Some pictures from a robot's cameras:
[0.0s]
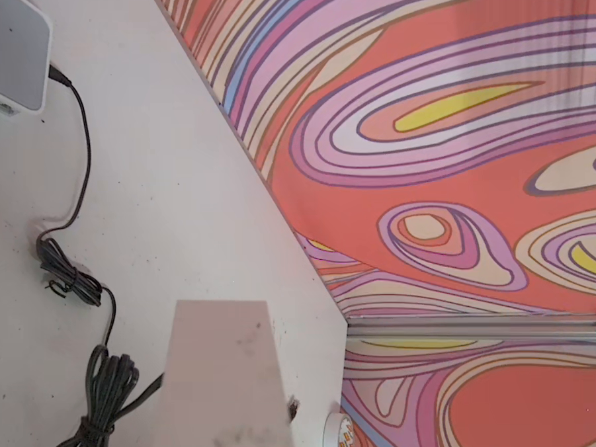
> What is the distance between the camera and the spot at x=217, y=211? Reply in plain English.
About 50.0 cm.
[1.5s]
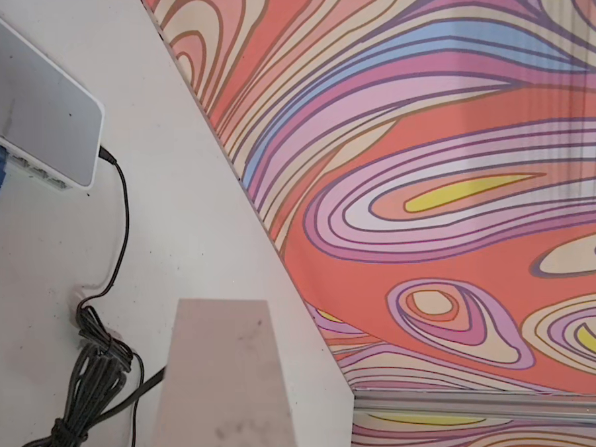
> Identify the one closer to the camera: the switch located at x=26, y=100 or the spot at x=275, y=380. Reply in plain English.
the spot at x=275, y=380
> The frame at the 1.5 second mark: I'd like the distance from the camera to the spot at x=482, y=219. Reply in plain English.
I'd say 61.5 cm.
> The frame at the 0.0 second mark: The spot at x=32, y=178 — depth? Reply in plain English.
About 28.1 cm.
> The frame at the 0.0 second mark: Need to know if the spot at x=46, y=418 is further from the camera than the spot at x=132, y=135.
Nope.
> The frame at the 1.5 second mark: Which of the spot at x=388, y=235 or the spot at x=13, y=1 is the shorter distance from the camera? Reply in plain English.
Closer: the spot at x=13, y=1
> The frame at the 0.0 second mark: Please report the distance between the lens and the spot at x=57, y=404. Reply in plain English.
I'd say 27.5 cm.
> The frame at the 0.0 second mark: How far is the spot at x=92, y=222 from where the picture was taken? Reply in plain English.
Its depth is about 32.7 cm.
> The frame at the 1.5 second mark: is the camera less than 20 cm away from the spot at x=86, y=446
Nope.
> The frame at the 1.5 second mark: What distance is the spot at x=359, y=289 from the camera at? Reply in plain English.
73.1 cm from the camera.
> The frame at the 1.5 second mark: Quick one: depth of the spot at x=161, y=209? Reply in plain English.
40.0 cm, roughly.
